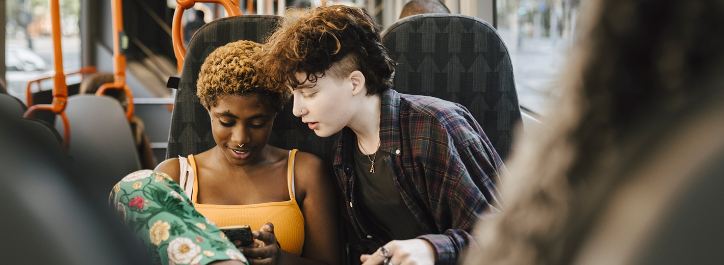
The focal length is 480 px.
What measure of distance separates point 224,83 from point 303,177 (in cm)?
33

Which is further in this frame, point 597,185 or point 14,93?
point 14,93

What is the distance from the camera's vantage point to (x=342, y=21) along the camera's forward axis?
3.66ft

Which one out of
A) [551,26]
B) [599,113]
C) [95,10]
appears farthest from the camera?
[95,10]

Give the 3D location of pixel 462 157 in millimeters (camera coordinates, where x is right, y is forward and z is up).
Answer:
(228, 1090, -57)

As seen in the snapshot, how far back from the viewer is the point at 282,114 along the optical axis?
138 cm

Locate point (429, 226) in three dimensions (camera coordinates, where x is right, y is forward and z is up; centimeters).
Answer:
(16, 118, -23)

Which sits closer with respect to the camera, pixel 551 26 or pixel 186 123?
pixel 186 123

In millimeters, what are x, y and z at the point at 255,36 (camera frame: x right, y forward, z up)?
(-305, 1384, 274)

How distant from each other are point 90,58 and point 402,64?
15.8 ft

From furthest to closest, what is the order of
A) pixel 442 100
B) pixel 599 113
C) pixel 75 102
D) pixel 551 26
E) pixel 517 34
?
pixel 75 102
pixel 517 34
pixel 551 26
pixel 442 100
pixel 599 113

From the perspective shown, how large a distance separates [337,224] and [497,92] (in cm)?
59

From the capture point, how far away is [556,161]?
22 centimetres

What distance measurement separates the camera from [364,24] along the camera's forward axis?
1149 mm

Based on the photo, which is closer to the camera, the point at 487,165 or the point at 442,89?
the point at 487,165

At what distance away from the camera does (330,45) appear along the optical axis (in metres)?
1.10

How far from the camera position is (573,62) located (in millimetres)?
207

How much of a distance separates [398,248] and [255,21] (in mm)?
824

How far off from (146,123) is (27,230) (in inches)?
184

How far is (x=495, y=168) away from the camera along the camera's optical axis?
111 centimetres

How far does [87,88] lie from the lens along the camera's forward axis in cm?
375

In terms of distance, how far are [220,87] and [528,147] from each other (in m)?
1.09

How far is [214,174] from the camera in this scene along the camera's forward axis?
1.33 metres
